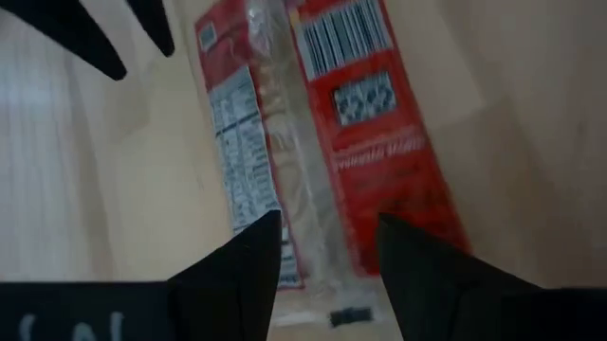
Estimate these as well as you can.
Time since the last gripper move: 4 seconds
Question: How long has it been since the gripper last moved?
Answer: It has been 4 seconds since the gripper last moved.

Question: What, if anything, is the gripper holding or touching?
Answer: The gripper doesn't appear to be holding anything, though its fingers are in front of a red and clear package.

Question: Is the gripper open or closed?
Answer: Open

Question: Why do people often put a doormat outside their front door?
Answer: It lets people wipe dirt and water off their shoes before they come inside.

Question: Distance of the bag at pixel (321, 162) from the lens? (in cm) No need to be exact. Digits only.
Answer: 14

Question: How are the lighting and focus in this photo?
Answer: Dim and blurry

